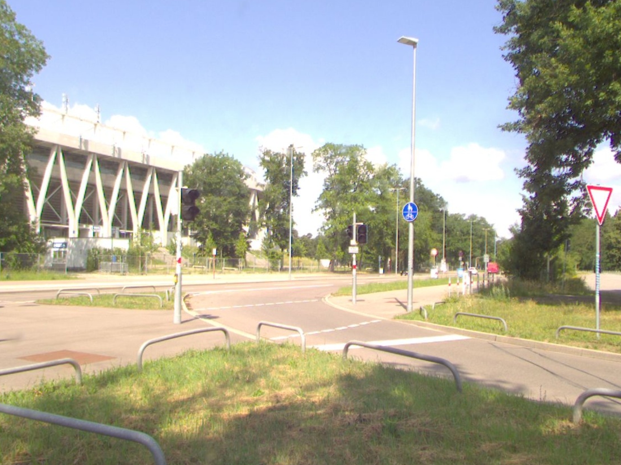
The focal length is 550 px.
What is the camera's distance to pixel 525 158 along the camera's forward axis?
18761 millimetres

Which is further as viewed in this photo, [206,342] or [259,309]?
[259,309]

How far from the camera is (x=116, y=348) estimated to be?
9.05 metres

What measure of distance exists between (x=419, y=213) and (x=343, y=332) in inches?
266

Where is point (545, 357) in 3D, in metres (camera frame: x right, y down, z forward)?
(4.07, 2.09, 9.68)

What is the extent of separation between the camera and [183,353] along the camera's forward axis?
8.48 m

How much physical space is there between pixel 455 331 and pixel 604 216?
398 cm

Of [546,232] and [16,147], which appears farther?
[16,147]

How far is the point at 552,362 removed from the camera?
9.22m

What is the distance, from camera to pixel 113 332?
1098cm

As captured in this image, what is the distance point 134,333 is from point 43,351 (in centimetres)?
244

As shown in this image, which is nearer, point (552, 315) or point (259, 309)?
point (552, 315)

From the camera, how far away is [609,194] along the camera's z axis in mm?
11137

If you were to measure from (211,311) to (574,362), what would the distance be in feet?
35.1

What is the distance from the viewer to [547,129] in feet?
68.7

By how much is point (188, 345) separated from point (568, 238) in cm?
2810

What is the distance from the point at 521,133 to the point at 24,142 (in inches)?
1574

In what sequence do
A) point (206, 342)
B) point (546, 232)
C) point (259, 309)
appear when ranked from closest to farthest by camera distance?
point (206, 342)
point (259, 309)
point (546, 232)

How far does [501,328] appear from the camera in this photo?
13.0 metres

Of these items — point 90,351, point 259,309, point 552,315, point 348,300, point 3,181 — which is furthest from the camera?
point 3,181

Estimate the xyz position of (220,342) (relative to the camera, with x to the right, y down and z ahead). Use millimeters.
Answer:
(-1626, 1918, 9896)

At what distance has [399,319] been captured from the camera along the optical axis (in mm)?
15756

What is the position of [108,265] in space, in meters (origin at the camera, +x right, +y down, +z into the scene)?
(-22.68, 3.54, 61.36)
